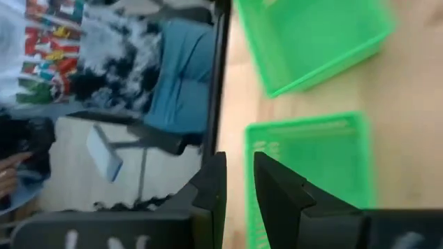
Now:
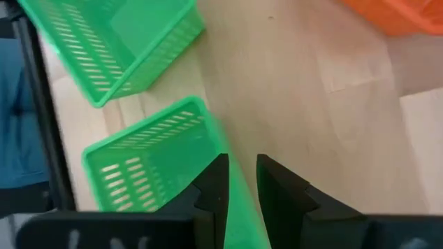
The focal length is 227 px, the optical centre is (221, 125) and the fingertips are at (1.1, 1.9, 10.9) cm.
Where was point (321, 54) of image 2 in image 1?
out of view
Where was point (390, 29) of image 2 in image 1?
out of view
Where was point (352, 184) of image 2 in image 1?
out of view
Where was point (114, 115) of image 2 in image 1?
[266, 106]
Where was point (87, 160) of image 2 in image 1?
[249, 133]
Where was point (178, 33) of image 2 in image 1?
[357, 53]
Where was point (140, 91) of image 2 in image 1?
[296, 92]
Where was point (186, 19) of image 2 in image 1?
[371, 44]
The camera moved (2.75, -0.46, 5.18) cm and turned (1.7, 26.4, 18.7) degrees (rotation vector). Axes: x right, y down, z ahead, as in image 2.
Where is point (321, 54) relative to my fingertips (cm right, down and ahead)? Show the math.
Same point in image 1: out of view, so can't triangulate
Estimated depth ≈ 17.5 cm
Right of the camera = (x - centre x) · depth / focal length = (321 - 221) · 17.5 / 227 = 7.7 cm
Down from the camera = (y - centre y) · depth / focal length = (54 - 125) · 17.5 / 227 = -5.5 cm
Offset = (right, down, depth) - fingertips = (7.7, -5.5, 17.5) - (1.1, 1.9, 10.9) = (6.6, -7.4, 6.6) cm
Between the fingers? no
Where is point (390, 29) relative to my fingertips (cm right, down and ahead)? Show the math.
Same point in image 1: out of view, so can't triangulate
Estimated depth ≈ 15.7 cm
Right of the camera = (x - centre x) · depth / focal length = (390 - 221) · 15.7 / 227 = 11.7 cm
Down from the camera = (y - centre y) · depth / focal length = (29 - 125) · 15.7 / 227 = -6.6 cm
Offset = (right, down, depth) - fingertips = (11.7, -6.6, 15.7) - (1.1, 1.9, 10.9) = (10.6, -8.5, 4.8) cm
Between the fingers? no
